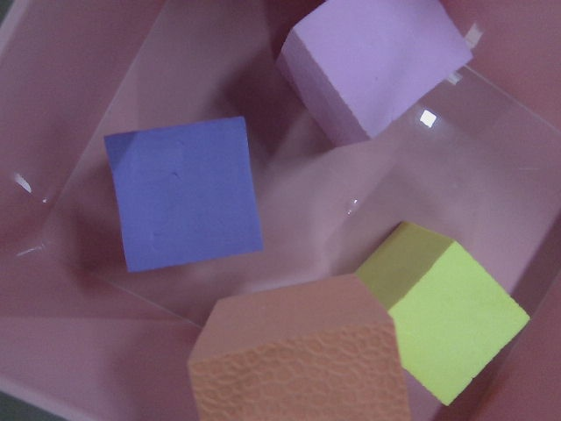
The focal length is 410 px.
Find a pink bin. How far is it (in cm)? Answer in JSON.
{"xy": [98, 337], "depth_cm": 18.6}
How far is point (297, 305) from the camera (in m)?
0.138
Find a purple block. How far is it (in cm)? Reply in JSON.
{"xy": [359, 60], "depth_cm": 18.0}
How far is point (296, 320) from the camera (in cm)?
12.6
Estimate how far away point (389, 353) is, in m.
0.113
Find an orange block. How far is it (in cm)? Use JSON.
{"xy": [307, 351], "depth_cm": 11.3}
